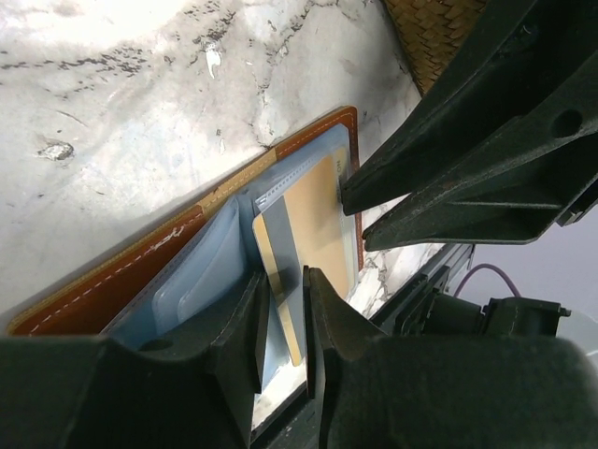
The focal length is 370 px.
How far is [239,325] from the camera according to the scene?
92 mm

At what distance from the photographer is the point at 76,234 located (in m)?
0.090

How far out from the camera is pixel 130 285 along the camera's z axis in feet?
0.335

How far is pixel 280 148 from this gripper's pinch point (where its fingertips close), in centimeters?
5.1

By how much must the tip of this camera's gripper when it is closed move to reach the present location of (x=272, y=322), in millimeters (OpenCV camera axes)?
(-6, 20, 4)

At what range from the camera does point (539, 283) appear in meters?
0.652

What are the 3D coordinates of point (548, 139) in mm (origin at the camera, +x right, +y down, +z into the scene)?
(81, -29, 119)

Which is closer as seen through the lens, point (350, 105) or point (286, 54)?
point (286, 54)

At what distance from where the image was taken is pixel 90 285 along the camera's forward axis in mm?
93

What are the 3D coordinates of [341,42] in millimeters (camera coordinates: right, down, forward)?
(18, -84, 165)

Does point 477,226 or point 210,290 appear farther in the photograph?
point 477,226

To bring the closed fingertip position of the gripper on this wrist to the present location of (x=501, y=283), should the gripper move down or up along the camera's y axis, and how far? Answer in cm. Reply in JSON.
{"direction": "down", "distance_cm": 8.5}

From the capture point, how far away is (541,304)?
0.382 m

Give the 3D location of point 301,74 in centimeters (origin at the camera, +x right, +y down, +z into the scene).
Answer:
(0.0, -6.2, 14.7)

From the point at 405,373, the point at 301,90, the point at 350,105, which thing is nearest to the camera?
the point at 405,373

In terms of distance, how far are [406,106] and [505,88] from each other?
0.108 metres

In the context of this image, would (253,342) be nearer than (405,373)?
No

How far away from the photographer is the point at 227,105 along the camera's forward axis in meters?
0.120

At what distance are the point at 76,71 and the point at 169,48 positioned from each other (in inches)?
1.03

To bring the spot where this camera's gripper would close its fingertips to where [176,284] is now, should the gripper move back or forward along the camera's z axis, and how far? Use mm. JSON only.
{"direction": "back", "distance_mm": 42}

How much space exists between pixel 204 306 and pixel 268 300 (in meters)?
0.032

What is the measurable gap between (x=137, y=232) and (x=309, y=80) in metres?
0.094

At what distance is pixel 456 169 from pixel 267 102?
7.4 centimetres

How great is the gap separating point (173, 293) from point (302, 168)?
6.8 cm

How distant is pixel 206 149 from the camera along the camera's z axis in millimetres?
117

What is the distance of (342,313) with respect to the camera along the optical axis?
0.093 meters

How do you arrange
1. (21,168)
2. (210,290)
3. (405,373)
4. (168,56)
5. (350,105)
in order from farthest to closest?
(350,105)
(210,290)
(168,56)
(21,168)
(405,373)
